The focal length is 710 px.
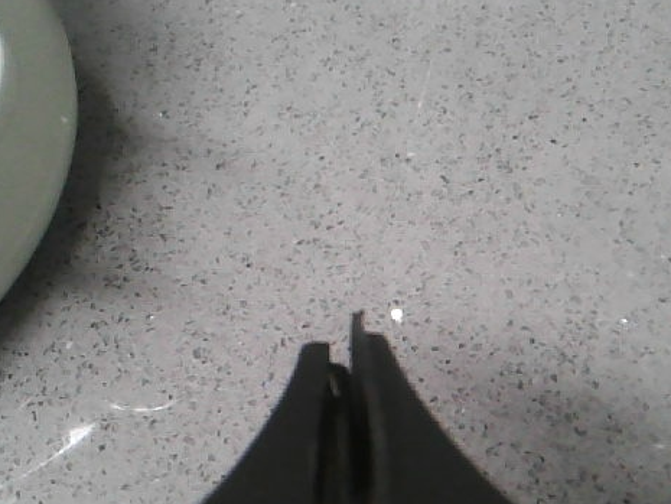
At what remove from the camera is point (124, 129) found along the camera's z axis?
311 millimetres

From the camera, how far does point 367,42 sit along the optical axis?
1.061ft

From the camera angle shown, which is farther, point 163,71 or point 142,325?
point 163,71

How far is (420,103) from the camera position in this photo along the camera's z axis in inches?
12.18

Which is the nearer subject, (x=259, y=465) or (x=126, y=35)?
(x=259, y=465)

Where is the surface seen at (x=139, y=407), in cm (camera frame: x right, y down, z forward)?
(-7.1, 5.6, 26.4)

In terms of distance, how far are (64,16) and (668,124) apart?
0.921 ft

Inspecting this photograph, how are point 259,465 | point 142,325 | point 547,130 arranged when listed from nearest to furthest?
1. point 259,465
2. point 142,325
3. point 547,130

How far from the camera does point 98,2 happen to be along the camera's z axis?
1.115 ft

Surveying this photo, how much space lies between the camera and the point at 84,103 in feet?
1.041

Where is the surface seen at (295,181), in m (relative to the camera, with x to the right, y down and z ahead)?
(-0.017, -0.030, 0.297)

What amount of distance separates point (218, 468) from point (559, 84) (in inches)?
8.31

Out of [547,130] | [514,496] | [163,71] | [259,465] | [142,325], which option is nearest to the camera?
[259,465]

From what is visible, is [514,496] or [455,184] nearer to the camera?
[514,496]

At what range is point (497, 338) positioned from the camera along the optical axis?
268 mm

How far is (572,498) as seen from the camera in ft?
0.809

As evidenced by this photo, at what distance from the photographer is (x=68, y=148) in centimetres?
27.0

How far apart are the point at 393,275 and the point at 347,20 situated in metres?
0.129

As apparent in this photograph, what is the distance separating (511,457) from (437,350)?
0.044 m

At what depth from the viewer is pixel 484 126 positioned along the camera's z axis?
30.3 centimetres

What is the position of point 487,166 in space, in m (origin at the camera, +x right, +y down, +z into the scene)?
(0.063, -0.036, 0.296)

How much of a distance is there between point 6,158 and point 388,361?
0.167m

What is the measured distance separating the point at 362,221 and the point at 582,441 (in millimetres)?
113
